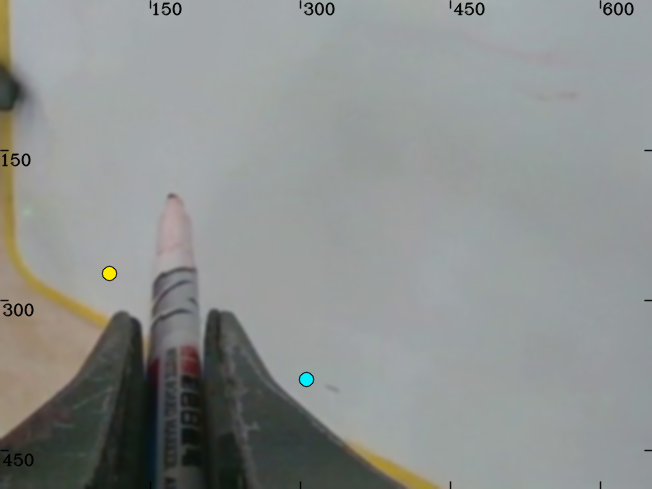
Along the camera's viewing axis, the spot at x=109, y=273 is 360mm out.
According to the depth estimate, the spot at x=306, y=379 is 335mm from the camera.
